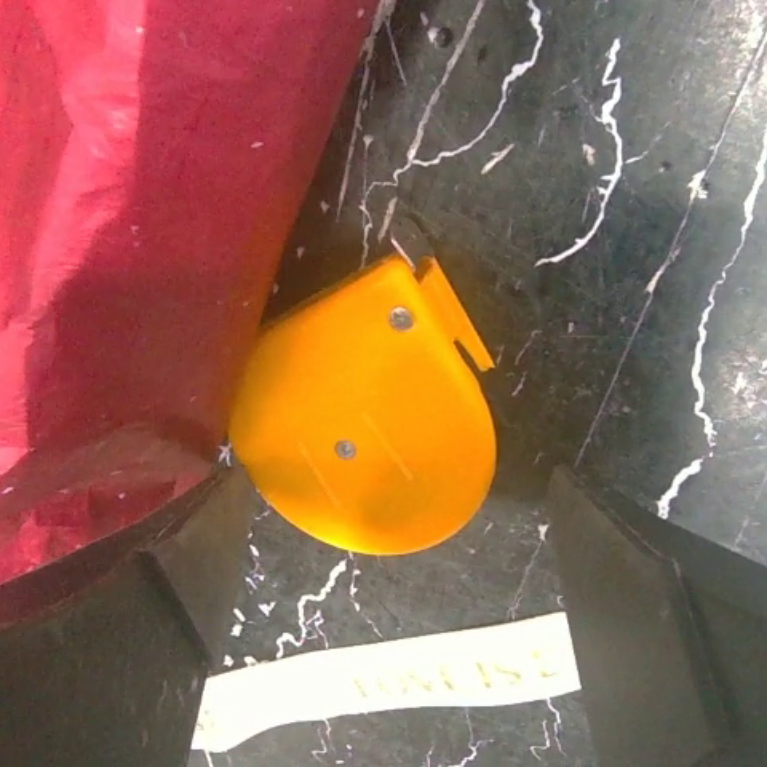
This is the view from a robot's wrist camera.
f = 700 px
Question: Tell me if the red paper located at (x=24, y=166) is further right than the fingers.
(1) No (2) Yes
Answer: (1)

